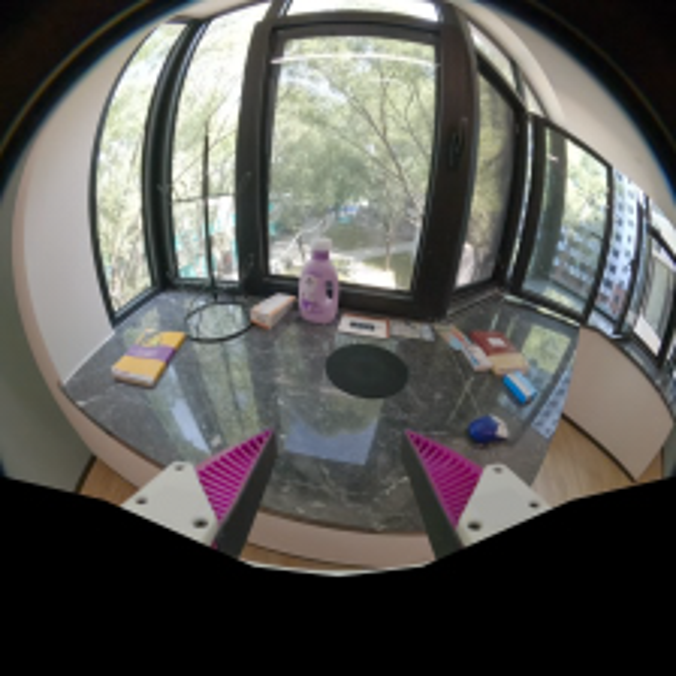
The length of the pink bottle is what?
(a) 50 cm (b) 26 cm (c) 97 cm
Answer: (b) 26 cm
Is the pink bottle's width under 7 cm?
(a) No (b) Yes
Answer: (a) No
